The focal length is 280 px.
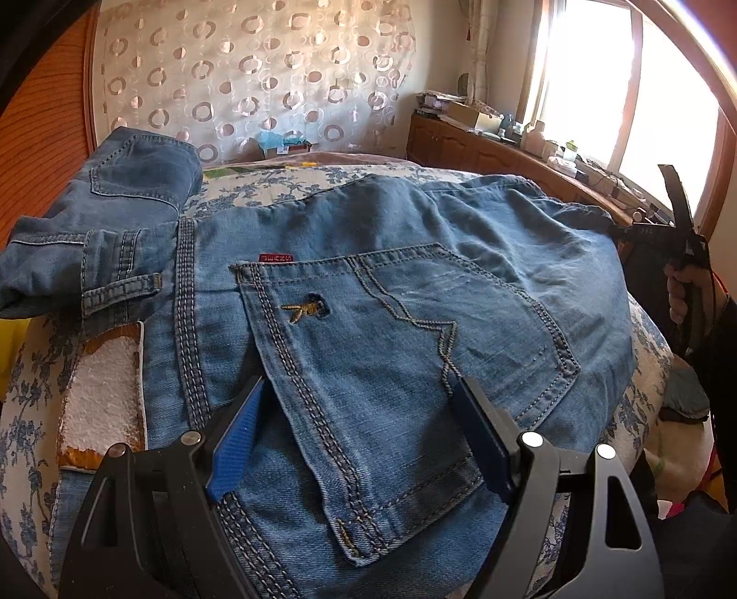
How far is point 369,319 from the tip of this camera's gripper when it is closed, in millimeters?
32

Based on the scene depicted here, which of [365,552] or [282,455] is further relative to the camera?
[282,455]

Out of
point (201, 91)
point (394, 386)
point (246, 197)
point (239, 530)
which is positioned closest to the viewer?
point (239, 530)

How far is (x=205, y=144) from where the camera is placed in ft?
4.718

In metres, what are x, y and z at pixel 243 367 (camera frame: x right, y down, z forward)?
(-0.050, 0.024, 0.111)

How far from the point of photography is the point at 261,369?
112 mm

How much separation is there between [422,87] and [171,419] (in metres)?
2.401

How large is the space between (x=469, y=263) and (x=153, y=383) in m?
0.190

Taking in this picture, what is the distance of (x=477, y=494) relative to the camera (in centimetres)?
8.0

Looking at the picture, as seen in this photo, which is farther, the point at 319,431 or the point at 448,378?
the point at 448,378

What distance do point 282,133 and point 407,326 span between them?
2.003m

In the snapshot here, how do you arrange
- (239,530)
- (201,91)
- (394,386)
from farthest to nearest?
(201,91) → (394,386) → (239,530)

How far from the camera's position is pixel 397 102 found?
1681 millimetres

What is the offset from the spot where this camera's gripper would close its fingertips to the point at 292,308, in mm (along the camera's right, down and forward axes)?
(-33, -36, 5)

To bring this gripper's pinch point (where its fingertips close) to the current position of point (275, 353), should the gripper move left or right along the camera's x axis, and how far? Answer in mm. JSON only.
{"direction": "left", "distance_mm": 36}

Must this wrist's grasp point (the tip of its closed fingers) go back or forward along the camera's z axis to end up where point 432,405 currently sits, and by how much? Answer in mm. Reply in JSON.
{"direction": "back", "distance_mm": 25}

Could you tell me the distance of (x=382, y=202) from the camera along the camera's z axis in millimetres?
199

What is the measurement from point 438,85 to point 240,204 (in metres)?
2.284

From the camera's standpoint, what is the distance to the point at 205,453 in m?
0.064

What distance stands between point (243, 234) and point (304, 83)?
195.9 cm

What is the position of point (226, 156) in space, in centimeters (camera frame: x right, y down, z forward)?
(-91.6, -104.3, 156.2)

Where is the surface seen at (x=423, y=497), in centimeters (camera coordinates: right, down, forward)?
(2.1, 6.3, 8.0)

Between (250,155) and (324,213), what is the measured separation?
1.898 meters

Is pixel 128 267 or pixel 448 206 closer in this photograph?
pixel 128 267

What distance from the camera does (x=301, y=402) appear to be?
10.1cm

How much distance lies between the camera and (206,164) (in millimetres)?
1532

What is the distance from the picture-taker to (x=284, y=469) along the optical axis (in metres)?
0.084
